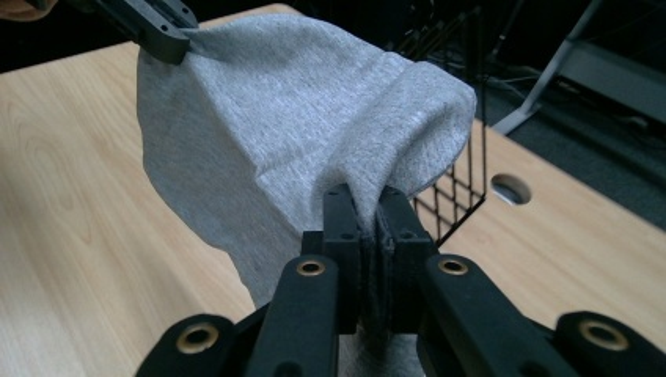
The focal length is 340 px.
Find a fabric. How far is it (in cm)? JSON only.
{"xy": [299, 124], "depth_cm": 16.9}
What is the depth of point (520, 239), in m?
0.367
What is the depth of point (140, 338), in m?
0.264
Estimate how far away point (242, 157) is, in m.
0.163
